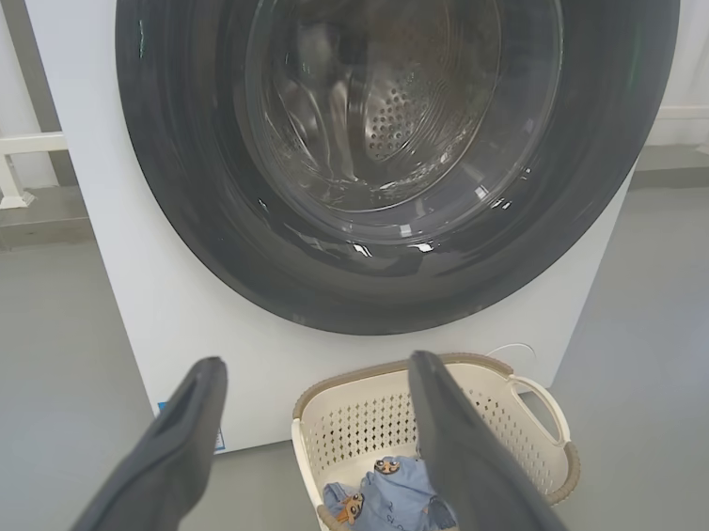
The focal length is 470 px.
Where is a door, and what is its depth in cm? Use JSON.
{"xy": [170, 175], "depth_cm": 37.6}
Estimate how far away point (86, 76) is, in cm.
34.7
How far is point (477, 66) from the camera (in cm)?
45.0
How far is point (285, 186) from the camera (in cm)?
44.4
